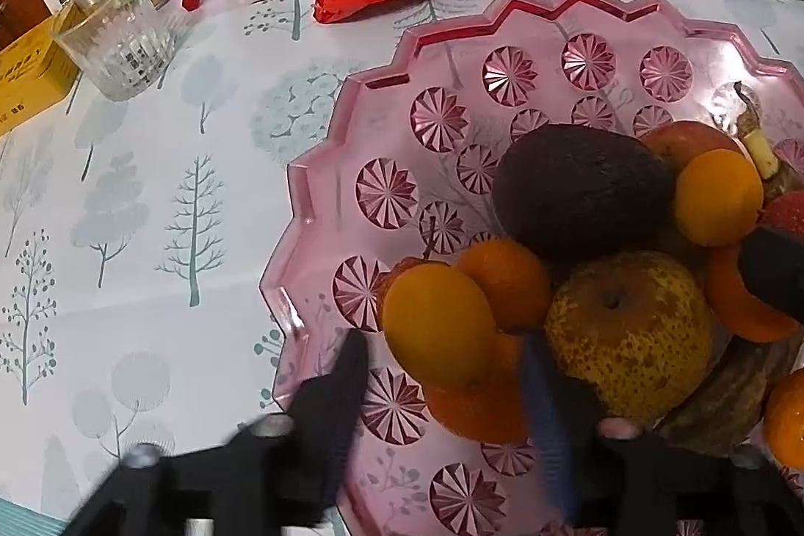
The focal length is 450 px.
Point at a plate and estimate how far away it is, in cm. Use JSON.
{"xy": [418, 136], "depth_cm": 19.3}
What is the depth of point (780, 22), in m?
0.284
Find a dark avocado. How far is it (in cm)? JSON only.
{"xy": [578, 192], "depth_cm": 15.3}
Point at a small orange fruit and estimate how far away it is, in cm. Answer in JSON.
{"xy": [720, 189], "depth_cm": 12.8}
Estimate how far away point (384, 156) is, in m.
0.184
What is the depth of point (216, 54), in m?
0.296
